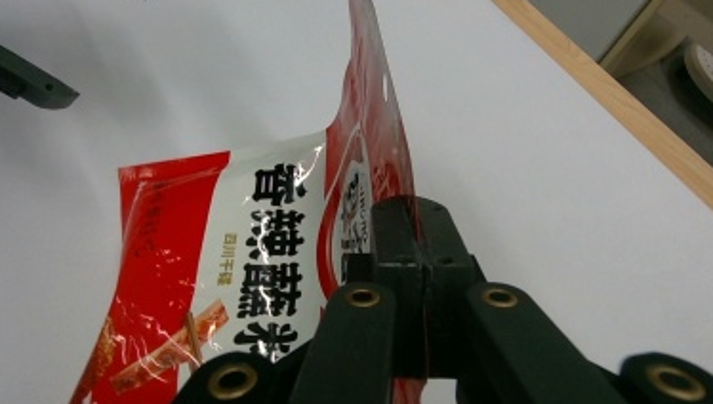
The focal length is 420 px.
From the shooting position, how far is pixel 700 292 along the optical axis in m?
0.282

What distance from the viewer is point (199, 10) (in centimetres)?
34.1

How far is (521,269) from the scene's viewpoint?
265 millimetres

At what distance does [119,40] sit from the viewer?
30.6 centimetres

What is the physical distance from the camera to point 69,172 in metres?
0.243

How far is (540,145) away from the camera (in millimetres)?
331

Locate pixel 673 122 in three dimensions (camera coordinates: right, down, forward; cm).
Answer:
(112.8, -28.1, 142.5)

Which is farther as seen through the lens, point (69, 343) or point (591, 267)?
point (591, 267)

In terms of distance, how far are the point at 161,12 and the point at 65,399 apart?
0.280m

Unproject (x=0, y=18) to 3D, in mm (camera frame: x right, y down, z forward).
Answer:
(-247, -128, 296)

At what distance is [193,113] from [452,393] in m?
0.237

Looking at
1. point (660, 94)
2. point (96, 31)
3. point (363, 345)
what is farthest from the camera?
point (660, 94)

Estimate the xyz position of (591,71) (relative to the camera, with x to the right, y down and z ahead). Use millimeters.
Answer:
(256, -142, 440)

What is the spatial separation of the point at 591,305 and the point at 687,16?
1.284 meters

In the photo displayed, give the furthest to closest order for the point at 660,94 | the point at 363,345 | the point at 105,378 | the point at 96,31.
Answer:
the point at 660,94 → the point at 96,31 → the point at 105,378 → the point at 363,345

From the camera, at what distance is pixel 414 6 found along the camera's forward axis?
405mm

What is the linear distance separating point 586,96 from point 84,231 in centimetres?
41.0

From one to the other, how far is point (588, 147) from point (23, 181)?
39.6 centimetres

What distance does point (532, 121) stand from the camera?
0.347 meters

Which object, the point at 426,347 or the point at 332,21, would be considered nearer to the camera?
the point at 426,347

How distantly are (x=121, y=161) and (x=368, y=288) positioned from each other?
231 mm

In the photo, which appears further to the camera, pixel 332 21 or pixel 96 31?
pixel 332 21

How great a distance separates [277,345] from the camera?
0.635ft
